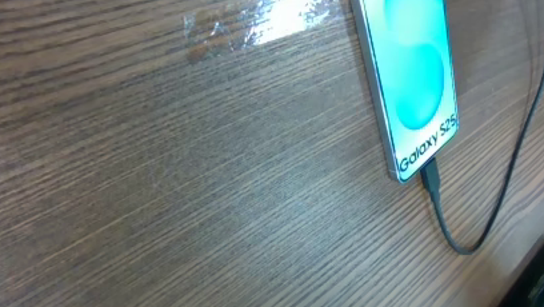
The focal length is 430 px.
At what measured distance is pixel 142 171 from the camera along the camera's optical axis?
164mm

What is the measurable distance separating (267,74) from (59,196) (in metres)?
0.094

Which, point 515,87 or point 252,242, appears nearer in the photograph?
point 252,242

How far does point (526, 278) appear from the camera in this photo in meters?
0.463

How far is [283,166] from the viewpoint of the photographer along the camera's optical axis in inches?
8.13

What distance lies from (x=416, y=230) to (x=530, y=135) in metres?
0.195

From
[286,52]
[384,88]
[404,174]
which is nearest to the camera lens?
[286,52]

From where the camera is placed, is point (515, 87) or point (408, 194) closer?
point (408, 194)

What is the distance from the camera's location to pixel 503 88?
0.342 metres

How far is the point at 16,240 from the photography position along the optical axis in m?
0.142

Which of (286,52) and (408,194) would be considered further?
(408,194)

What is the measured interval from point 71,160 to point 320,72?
0.117 m

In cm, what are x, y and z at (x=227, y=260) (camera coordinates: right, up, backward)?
(-2.0, -4.9, -19.6)

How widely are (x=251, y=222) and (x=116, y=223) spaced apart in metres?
0.061

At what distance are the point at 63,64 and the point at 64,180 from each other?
0.037 metres

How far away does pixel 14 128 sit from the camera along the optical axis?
137 millimetres

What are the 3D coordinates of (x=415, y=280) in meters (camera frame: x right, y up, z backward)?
(0.107, -0.095, -0.309)

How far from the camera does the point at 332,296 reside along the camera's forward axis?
0.249 metres

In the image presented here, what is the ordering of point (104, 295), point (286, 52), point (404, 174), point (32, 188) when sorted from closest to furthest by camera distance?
point (32, 188)
point (104, 295)
point (286, 52)
point (404, 174)

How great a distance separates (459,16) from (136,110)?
0.223 meters

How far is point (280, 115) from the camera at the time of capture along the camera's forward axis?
0.201 m

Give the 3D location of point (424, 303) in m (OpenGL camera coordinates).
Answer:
(0.121, -0.119, -0.326)

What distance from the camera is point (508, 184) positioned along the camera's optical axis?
389 mm
